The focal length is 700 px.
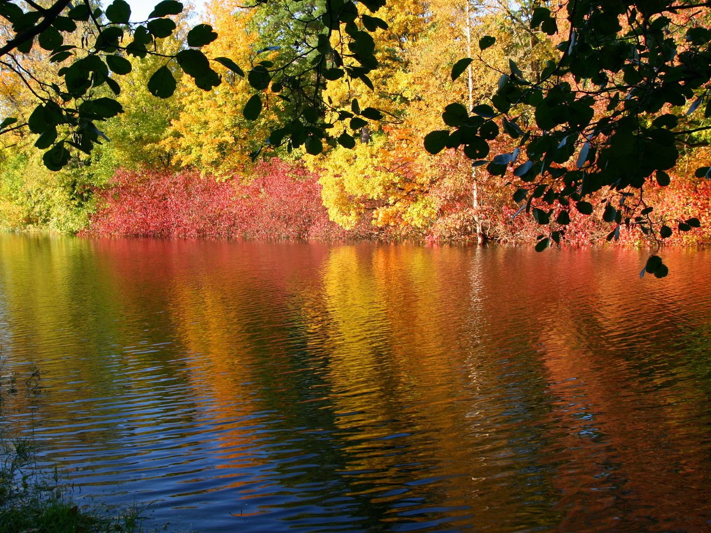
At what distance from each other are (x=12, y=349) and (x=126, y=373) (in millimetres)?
2474

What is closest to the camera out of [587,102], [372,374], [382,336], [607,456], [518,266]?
[587,102]

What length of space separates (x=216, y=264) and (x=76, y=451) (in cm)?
1637

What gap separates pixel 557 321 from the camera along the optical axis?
12042 millimetres

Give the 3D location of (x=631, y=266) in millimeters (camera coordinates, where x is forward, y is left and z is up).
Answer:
(19149, -7439, 1)

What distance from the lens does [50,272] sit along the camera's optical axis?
20.8 m

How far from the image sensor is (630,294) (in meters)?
14.5

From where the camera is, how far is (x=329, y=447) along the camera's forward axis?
645cm

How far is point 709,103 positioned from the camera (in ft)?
11.7

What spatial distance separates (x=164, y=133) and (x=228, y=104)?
6135mm

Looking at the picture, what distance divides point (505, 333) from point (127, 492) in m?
7.15

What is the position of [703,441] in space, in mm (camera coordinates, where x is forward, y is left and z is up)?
(6422, -3134, -1577)

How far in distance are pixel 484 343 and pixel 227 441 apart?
16.4 feet

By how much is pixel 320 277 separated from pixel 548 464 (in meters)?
12.8

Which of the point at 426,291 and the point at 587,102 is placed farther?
the point at 426,291

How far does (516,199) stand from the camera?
3.05 m

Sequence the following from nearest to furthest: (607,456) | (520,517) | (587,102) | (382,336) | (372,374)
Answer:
(587,102) < (520,517) < (607,456) < (372,374) < (382,336)

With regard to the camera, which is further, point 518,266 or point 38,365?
point 518,266

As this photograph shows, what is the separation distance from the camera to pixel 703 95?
10.2ft

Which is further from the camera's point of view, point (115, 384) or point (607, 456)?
point (115, 384)

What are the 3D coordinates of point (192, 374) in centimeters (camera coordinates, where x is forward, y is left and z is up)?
(916, 214, -142)

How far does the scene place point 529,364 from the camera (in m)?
9.31

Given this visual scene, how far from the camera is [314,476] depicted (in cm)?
582
